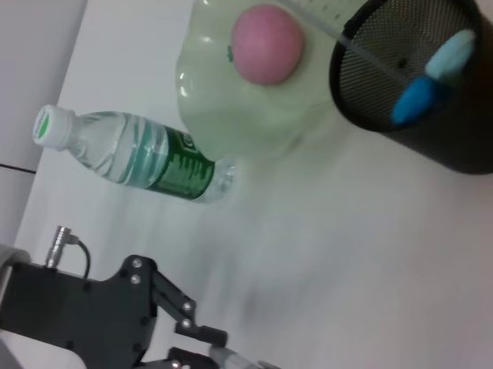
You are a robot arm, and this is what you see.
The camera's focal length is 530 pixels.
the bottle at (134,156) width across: 2.3 in
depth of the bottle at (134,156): 16.6 in
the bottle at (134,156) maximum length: 7.0 in
